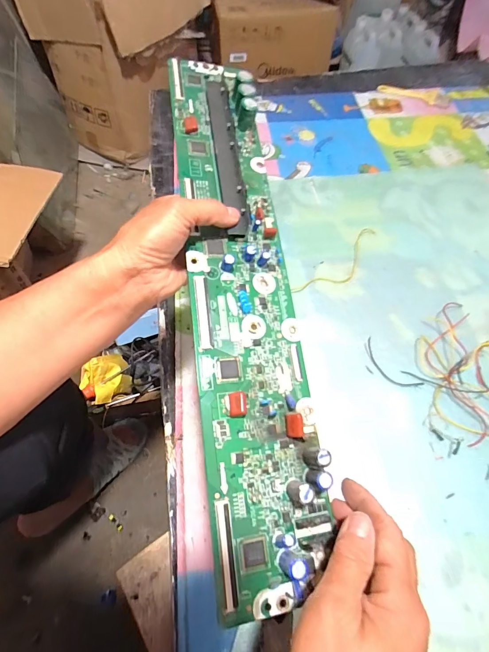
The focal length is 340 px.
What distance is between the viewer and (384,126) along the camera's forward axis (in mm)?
766

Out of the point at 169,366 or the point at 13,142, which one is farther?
the point at 13,142

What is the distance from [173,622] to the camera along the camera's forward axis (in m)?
0.345

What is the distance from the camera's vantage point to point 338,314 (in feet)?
1.702

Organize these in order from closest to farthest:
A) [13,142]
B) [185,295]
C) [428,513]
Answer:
[428,513] → [185,295] → [13,142]

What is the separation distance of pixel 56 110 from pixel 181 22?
1.521 feet

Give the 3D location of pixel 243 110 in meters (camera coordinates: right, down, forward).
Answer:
(-0.001, -0.214, 0.341)

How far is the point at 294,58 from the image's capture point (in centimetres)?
105.2

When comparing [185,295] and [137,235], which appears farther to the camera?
[185,295]

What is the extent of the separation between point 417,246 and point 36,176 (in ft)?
2.340

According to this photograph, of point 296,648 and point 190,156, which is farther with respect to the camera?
point 190,156

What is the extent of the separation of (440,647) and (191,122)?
0.559 metres

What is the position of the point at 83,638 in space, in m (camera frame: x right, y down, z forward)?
(-0.258, 0.501, 0.552)

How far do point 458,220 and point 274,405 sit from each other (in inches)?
22.24

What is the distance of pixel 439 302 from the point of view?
52.1 centimetres

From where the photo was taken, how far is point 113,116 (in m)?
1.004

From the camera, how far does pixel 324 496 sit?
0.824 feet

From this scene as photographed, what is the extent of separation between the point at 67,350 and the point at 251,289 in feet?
0.502

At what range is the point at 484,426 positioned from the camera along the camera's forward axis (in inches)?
16.79

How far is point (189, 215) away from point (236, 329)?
9.6 centimetres

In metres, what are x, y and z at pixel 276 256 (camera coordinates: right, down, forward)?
(0.029, -0.063, 0.310)

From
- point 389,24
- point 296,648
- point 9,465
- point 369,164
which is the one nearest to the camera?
point 296,648

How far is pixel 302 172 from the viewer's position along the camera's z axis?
27.12 inches
